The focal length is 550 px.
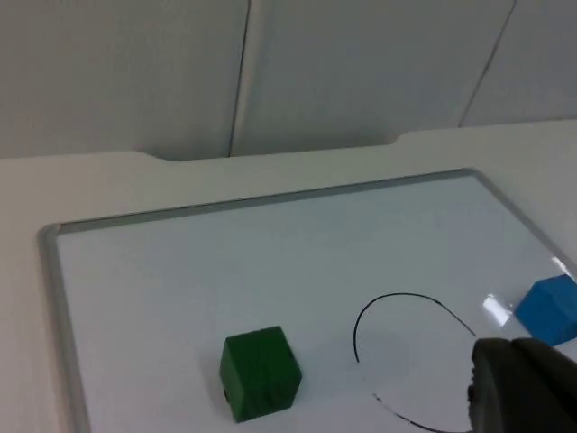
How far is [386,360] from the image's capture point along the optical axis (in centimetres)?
51.6

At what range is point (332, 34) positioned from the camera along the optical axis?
27.27 inches

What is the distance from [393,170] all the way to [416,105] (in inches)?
5.10

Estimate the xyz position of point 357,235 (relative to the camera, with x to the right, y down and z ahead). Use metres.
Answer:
(0.076, 0.011, 0.640)

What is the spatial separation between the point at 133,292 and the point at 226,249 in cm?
10.9

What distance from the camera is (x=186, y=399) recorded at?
0.447m

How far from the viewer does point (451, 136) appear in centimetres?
88.7

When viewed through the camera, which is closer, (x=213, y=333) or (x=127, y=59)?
(x=213, y=333)

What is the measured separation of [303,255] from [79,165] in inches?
10.98

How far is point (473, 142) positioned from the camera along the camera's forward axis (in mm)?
890

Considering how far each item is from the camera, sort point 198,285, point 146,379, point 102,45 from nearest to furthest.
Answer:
point 146,379 → point 198,285 → point 102,45

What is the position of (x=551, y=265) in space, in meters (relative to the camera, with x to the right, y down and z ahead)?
(0.315, 0.048, 0.677)

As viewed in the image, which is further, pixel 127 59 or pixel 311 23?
pixel 311 23

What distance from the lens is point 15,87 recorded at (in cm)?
58.1

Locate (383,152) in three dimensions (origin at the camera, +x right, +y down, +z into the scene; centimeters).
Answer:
(13.4, -10.7, 80.7)

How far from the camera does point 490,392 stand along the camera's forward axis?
10.3 cm

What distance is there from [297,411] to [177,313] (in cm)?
14.0

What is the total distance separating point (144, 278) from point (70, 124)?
22.5 cm

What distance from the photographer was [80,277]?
1.694ft

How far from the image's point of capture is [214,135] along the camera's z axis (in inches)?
28.68

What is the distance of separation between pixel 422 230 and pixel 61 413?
1.441 ft

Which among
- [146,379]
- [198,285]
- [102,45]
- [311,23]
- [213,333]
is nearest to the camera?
[146,379]
